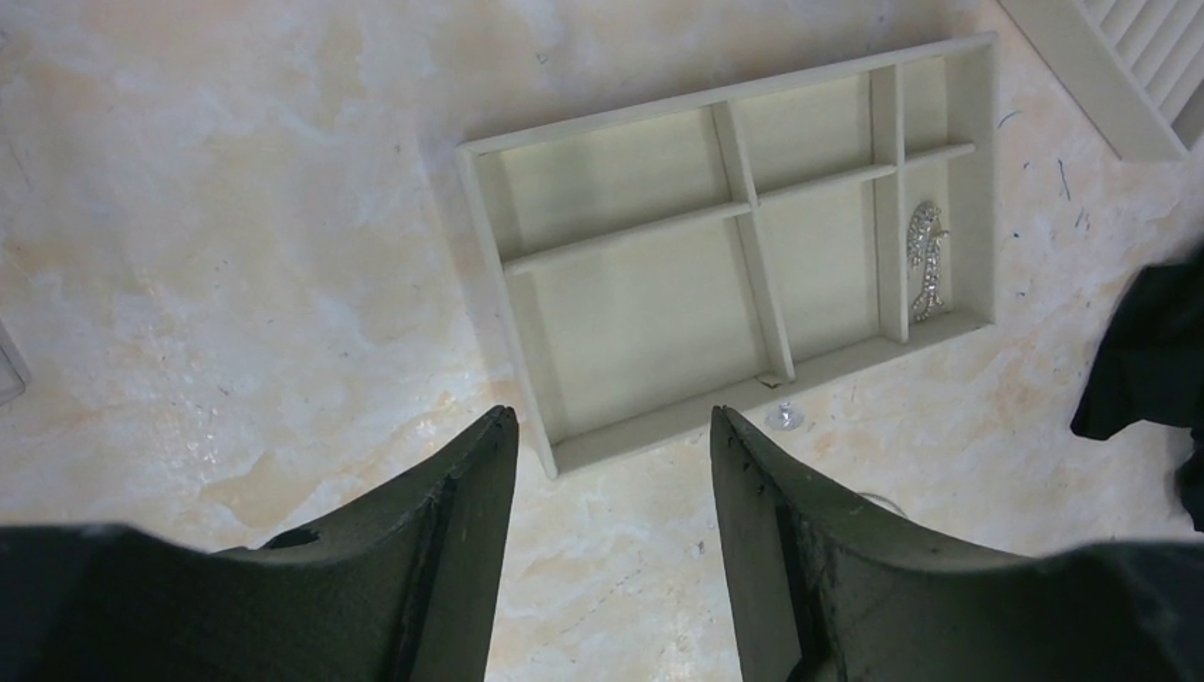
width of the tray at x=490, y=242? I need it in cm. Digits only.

13.5

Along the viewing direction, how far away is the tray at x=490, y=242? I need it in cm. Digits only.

21.7

